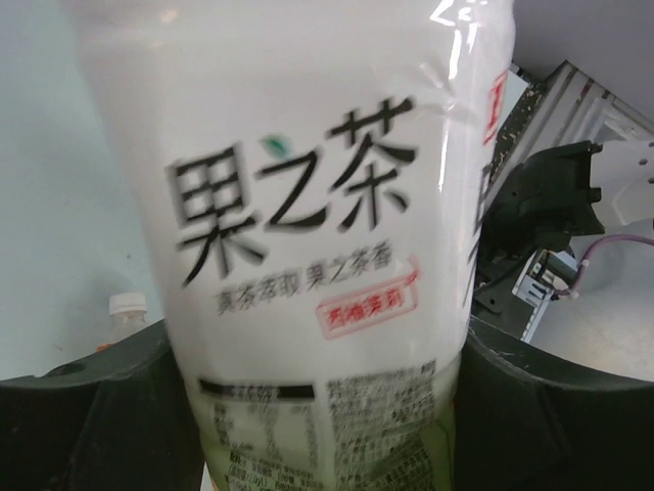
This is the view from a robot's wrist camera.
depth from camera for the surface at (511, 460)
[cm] around 7.3 centimeters
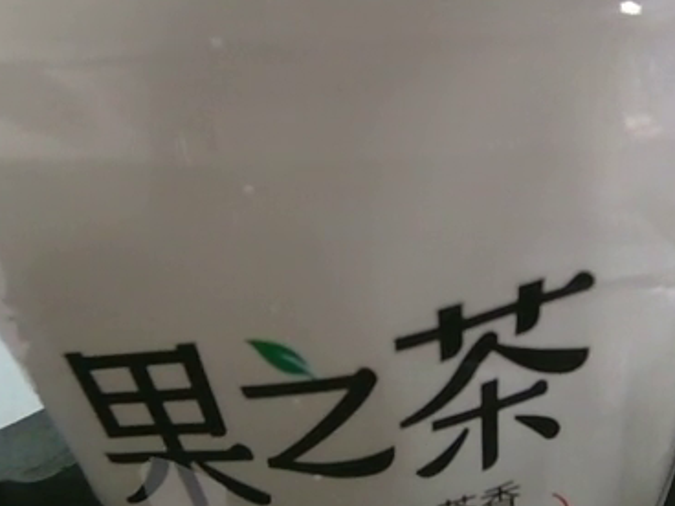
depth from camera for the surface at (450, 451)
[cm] around 5.1 centimeters
